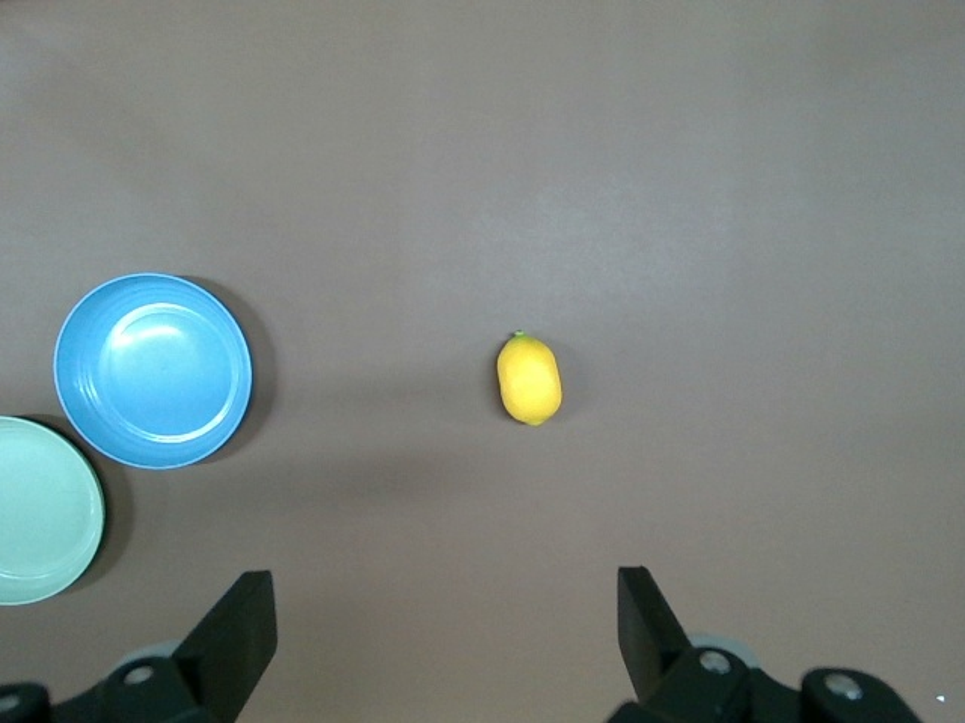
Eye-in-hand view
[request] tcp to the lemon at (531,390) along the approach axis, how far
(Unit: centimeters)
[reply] Roughly 38.8 cm.
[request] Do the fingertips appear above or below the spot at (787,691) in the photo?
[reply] In the photo, the fingertips are above the spot at (787,691).
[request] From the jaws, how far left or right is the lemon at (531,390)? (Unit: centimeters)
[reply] I'd say 5.7 cm right.
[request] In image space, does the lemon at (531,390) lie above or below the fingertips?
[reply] In the photo, the lemon at (531,390) is above the fingertips.
